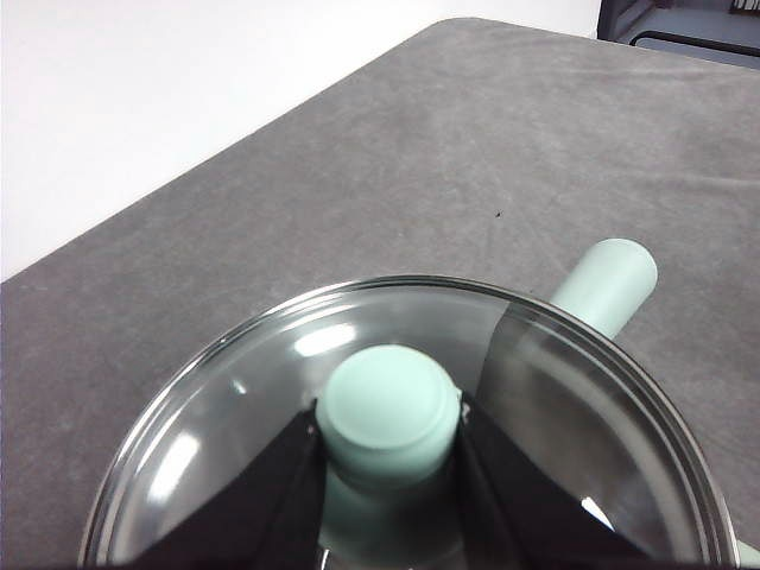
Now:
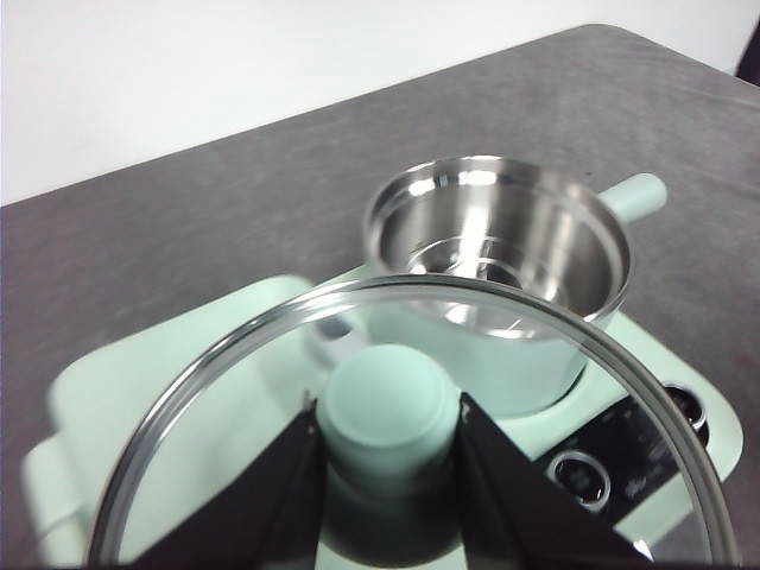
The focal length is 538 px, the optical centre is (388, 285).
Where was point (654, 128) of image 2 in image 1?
[556, 130]
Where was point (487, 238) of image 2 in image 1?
hidden
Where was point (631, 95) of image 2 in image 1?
[514, 95]
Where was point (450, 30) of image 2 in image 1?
[273, 67]
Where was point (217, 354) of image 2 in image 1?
moved
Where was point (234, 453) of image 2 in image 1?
out of view
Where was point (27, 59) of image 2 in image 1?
out of view
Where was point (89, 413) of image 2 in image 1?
out of view
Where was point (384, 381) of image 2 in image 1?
moved
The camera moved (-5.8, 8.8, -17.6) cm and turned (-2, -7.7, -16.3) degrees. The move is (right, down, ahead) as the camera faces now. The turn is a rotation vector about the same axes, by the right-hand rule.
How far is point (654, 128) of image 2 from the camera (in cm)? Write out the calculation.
Match in image 1: (556, 130)
Lens distortion: small
With the camera's turn undone = (556, 130) rotated by (2, 7.7, 16.3) degrees = (684, 168)
Disparity in y = 168 − 128 = 40 px
Pixels from centre = 168 − 285 = -117 px
Depth = (focal length × move down − pixels from centre × move ahead) ÷ disparity = (538 × 8.8 − (-117) × (-17.6)) ÷ 40 = (4734.4 − 2059.2) ÷ 40 = 2675.2 ÷ 40 = 66.9 cm
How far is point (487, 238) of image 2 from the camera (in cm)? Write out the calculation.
Match in image 1: hidden, so can't triangulate
Estimated depth ≈ 38.4 cm
